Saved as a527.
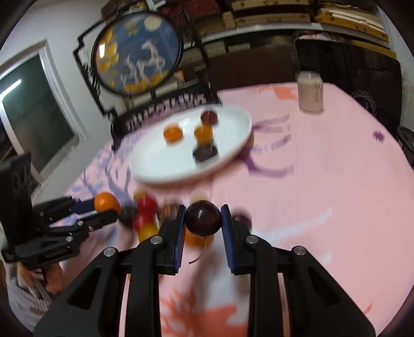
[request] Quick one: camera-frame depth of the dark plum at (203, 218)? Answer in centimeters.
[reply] about 10.7 centimeters
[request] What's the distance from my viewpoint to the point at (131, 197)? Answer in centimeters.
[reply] about 26.6 centimeters
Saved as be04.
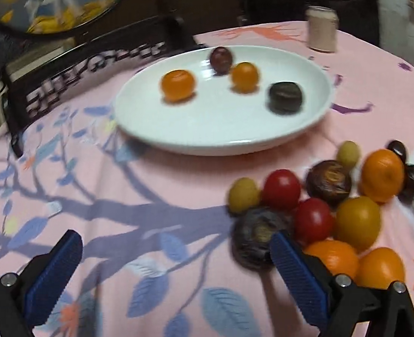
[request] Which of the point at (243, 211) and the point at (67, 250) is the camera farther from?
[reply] the point at (243, 211)
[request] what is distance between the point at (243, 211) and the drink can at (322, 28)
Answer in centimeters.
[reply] about 41.1 centimeters
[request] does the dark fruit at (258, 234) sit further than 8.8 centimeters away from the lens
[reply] yes
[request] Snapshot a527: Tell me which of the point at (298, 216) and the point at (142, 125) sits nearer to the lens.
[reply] the point at (298, 216)
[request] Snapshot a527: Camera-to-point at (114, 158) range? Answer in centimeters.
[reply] about 43.2 centimeters
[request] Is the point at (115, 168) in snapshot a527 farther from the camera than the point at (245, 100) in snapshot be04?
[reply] yes
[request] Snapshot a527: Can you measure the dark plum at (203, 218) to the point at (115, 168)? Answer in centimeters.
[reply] about 36.5 centimeters
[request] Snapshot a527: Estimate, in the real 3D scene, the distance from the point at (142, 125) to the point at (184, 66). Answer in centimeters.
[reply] about 83.6 centimeters
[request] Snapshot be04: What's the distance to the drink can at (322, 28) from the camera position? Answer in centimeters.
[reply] about 35.0 centimeters
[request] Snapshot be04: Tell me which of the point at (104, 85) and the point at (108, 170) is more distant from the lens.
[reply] the point at (104, 85)
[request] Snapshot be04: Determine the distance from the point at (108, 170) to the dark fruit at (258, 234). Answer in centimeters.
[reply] about 15.1 centimeters
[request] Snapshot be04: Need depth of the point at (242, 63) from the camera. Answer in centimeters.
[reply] about 26.5 centimeters
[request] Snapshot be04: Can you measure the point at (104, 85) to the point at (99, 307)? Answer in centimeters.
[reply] about 36.9 centimeters
